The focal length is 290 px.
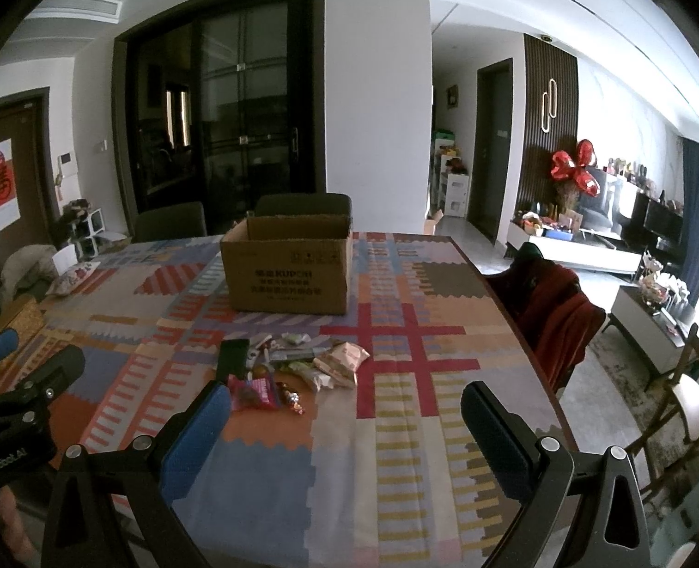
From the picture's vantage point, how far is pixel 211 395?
3.46 inches

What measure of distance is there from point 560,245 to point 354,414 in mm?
2618

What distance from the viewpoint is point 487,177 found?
304.5cm

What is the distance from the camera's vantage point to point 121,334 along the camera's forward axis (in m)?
0.464

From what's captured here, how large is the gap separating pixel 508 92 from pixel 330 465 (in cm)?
335.6

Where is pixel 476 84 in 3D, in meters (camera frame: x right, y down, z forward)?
(1.583, -2.522, 2.673)

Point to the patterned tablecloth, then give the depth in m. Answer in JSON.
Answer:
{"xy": [388, 479], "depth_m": 0.264}

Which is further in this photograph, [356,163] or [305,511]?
[356,163]

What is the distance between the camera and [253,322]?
515mm

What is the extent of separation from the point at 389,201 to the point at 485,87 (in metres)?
2.630

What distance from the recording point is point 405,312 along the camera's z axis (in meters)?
0.545

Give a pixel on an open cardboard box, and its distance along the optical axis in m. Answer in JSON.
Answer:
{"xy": [291, 271], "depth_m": 0.487}

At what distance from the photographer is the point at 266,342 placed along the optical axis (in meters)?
0.441

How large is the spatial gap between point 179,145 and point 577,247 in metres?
3.489

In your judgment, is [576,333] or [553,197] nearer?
[576,333]

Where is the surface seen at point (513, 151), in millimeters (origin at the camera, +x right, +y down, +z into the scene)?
(1582, -1300, 2205)

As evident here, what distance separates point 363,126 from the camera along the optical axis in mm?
1419

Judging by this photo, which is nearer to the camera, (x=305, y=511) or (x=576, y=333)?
(x=305, y=511)

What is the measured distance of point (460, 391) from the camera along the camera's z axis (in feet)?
1.221
